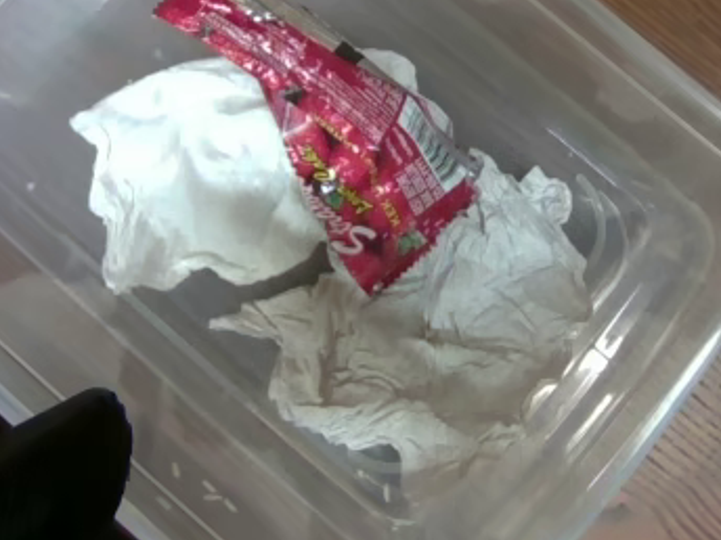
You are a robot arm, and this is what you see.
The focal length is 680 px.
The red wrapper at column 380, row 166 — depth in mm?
~249 millimetres
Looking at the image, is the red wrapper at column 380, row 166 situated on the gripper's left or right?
Left
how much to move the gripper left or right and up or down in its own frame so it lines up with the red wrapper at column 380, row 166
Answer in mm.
Left 27 millimetres and down 30 millimetres
